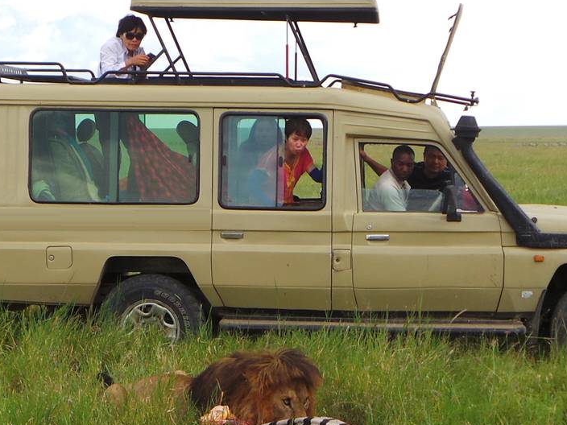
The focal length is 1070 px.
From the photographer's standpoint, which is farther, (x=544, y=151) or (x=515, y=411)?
(x=544, y=151)

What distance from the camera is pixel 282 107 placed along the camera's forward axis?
6.85 metres

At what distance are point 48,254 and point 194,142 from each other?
3.83ft

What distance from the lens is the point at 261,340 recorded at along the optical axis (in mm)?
6706

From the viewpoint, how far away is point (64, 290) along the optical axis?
6.92 meters

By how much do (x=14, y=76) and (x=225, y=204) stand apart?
5.25 ft

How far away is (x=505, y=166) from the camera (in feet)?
116

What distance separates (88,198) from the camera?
6.92 m

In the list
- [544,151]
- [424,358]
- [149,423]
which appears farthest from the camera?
[544,151]

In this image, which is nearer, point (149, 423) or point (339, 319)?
point (149, 423)

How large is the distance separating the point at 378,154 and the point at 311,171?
46cm

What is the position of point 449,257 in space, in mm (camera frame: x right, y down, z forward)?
(1044, 282, 6741)

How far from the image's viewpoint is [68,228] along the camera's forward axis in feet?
22.6

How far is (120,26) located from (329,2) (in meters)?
1.75

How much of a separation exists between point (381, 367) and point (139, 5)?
2976 millimetres

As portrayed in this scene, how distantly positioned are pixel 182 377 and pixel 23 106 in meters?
2.37

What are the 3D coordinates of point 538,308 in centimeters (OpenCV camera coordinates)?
(162, 61, 678)

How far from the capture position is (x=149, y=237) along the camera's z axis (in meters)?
6.87

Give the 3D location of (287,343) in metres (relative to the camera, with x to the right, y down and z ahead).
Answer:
(0.02, 0.80, 6.51)

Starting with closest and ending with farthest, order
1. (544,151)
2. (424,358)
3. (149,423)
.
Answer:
(149,423) → (424,358) → (544,151)

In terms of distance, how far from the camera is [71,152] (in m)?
6.93

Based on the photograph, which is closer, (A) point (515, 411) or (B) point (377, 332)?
(A) point (515, 411)

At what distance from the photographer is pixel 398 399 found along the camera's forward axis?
5.46 meters
